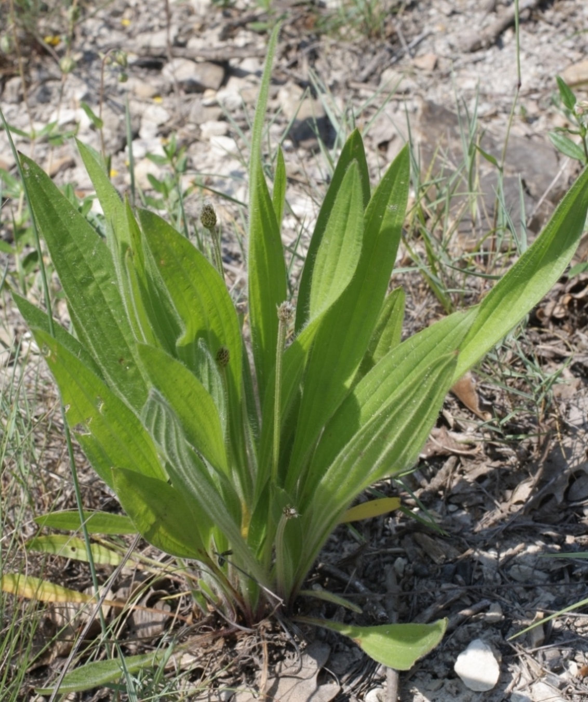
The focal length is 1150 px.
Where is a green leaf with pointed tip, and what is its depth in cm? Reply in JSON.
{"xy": [264, 245], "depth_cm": 53.8}
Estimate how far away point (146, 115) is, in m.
1.013
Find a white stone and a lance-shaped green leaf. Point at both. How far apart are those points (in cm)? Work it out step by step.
White stone: at (478, 667), depth ≈ 55.0 cm
Lance-shaped green leaf: at (350, 315), depth ≈ 54.6 cm
Offset in the image plane ≈ 17.9 cm
Depth offset = 55.0 - 54.6 = 0.4 cm
Total distance = √(offset in the image plane² + depth offset²) = √(17.9² + 0.4²) = 17.9 cm
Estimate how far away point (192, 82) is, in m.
1.033
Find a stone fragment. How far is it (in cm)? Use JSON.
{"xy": [194, 74], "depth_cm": 103.7}
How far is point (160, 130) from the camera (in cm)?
99.6
